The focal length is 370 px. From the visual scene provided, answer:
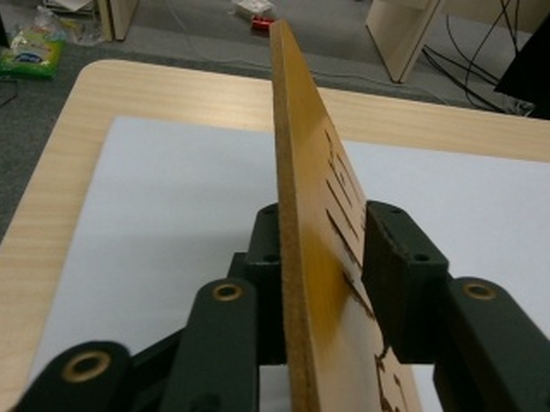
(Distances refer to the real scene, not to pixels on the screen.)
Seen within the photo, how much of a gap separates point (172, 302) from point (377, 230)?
117 mm

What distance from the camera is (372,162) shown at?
26.3 cm

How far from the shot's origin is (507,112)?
168.0cm

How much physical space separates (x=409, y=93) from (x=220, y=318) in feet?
5.825

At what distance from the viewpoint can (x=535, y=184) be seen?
283mm

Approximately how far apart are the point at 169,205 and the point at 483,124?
1.058 ft

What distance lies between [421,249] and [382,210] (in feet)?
0.078

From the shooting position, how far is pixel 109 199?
0.205 metres

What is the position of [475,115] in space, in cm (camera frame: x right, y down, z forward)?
(20.8, -9.4, 37.3)

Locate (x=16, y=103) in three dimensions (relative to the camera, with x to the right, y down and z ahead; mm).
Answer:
(-766, -304, 1147)

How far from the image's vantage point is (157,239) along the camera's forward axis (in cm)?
19.4

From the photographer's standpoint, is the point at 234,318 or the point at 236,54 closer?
the point at 234,318

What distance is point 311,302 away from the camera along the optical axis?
0.062 metres

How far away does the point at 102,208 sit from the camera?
20.1 centimetres

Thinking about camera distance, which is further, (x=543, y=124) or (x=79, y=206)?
(x=543, y=124)

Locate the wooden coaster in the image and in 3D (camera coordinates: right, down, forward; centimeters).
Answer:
(313, 258), at (0.7, 1.0, 7.1)

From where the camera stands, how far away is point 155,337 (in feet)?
0.539

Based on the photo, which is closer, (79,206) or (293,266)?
(293,266)
